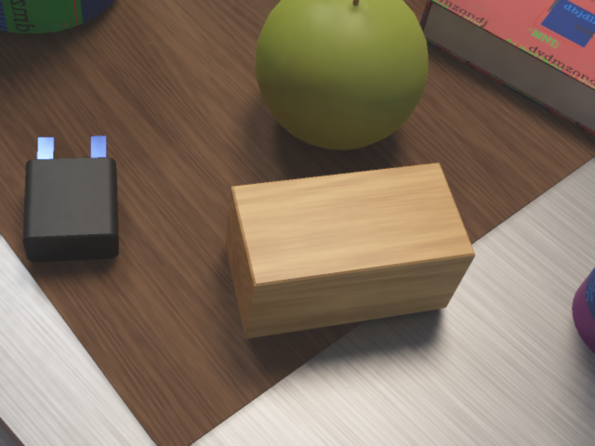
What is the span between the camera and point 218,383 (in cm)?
33.6

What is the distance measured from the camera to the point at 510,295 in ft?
1.24

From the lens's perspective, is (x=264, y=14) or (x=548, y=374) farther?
(x=264, y=14)

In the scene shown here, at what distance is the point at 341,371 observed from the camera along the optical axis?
347mm

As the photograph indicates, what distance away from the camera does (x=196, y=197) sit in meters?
0.38

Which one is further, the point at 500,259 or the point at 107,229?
the point at 500,259

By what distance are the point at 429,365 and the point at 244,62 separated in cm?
17.6

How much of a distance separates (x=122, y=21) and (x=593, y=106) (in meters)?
0.23

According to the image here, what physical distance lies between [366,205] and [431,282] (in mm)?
40

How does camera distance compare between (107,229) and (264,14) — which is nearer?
(107,229)

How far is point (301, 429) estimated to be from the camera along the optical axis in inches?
13.05

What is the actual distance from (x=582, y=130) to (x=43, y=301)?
0.27m

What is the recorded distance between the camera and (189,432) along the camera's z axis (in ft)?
1.06

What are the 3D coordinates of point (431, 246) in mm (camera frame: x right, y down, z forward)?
(51, 9, 330)

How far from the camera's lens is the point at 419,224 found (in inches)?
13.20

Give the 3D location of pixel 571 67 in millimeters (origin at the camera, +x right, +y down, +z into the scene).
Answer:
(131, -75, 420)

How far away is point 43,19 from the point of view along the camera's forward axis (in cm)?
40.9
